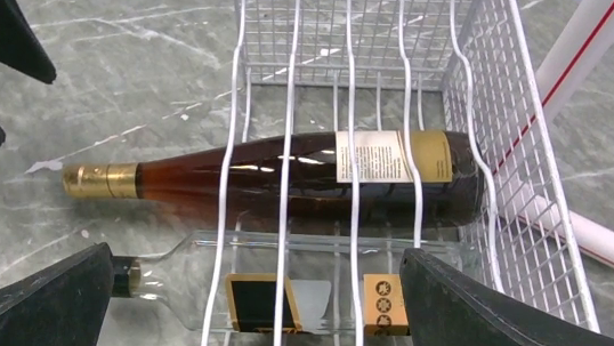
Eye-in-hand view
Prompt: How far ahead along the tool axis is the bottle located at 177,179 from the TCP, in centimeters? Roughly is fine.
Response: About 18 cm.

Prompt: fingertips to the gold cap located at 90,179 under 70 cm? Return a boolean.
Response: True

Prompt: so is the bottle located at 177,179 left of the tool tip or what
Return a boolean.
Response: True

